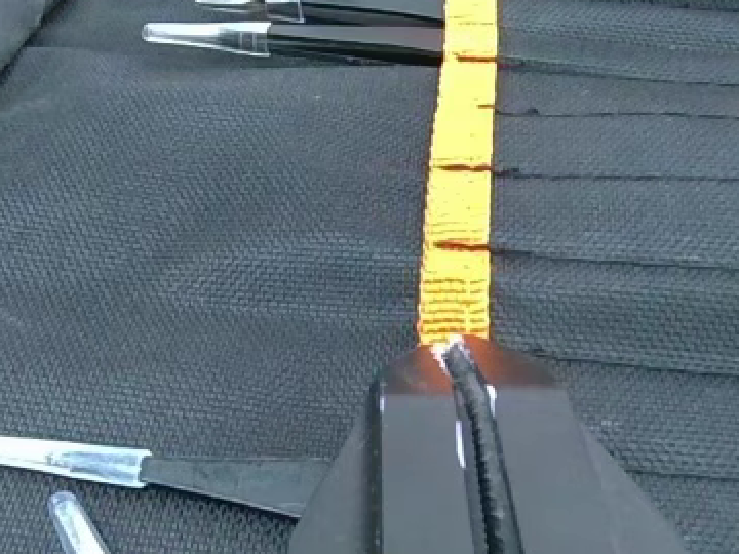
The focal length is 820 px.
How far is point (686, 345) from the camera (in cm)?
10.8
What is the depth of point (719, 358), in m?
0.107
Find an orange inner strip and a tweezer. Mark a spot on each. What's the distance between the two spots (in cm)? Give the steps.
Orange inner strip: at (450, 298), depth ≈ 11.3 cm
Tweezer: at (292, 5), depth ≈ 16.1 cm
Difference across the image ≈ 6.5 cm
Depth difference = 16.1 - 11.3 = 4.8 cm
Straight-line distance = sqrt(difference across the image^2 + depth difference^2) = sqrt(6.5^2 + 4.8^2) = 8.1 cm
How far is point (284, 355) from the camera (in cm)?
11.2
